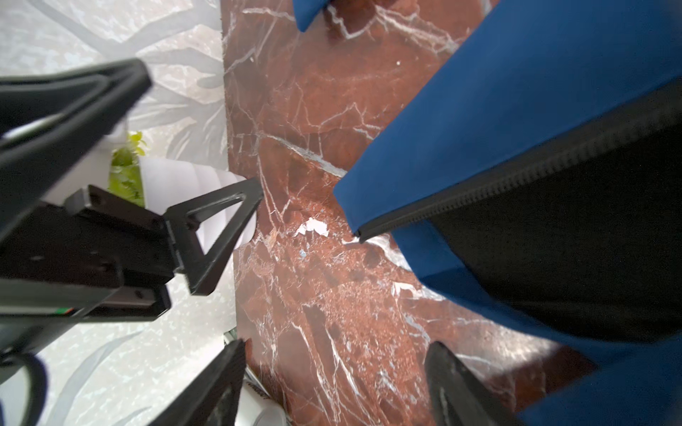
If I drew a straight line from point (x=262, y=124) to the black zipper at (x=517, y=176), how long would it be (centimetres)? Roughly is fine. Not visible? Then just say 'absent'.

About 27 centimeters.

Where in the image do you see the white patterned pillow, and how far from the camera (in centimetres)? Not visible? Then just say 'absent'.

absent

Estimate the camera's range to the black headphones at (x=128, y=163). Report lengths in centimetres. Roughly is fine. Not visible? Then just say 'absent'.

absent

